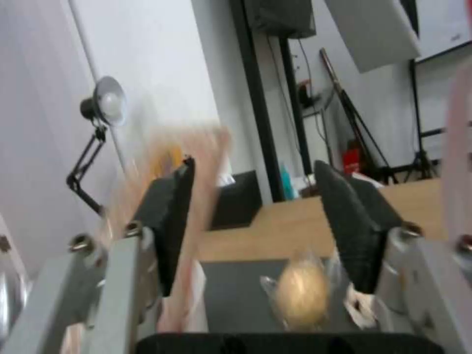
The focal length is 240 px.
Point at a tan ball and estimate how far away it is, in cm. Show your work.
Location: (302, 289)
Edges: (275, 297), (327, 294)
Size in pixels = sqrt((327 - 275)^2 + (297 - 294)^2) = 52 px
Physical size ≈ 7.7 cm
Depth = focal length * physical size / size in pixels = 240 * 7.7 / 52 = 35.5 cm
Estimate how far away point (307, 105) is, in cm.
186.9
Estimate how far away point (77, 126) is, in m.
1.073
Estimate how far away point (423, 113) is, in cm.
235.8
